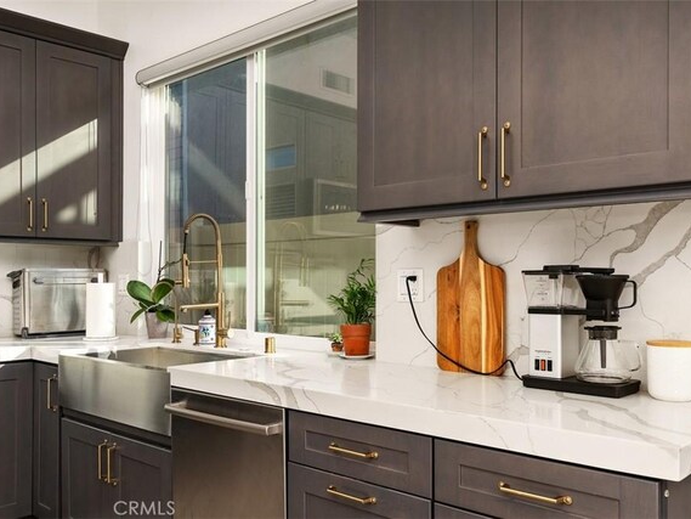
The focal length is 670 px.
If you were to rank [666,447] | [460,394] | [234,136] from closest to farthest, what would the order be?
1. [666,447]
2. [460,394]
3. [234,136]

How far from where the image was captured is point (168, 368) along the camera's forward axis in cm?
221

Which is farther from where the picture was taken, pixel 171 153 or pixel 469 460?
pixel 171 153

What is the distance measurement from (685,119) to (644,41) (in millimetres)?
200

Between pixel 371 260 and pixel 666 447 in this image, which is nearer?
pixel 666 447

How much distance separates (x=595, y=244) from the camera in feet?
5.98

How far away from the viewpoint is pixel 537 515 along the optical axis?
51.8 inches

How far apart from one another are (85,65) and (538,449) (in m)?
3.14

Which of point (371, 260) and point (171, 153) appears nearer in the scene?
point (371, 260)

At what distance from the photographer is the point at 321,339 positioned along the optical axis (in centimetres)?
271

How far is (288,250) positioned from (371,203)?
0.98 m

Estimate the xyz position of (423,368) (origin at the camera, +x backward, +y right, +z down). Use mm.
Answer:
(-2169, 253, 356)

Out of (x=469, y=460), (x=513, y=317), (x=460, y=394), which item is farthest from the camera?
(x=513, y=317)

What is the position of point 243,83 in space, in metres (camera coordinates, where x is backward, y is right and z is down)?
(-3.14, -0.48, -0.83)

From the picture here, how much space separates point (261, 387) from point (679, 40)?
52.0 inches

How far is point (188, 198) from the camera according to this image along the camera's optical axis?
11.4ft

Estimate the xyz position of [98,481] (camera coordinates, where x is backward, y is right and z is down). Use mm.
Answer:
(-2586, -951, 857)

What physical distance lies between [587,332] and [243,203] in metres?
1.81

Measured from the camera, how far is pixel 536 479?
1.31 m

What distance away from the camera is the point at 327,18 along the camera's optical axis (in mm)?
2634

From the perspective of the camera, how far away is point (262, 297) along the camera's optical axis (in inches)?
119

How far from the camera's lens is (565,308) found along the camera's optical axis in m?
1.72

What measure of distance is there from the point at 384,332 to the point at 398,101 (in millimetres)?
838
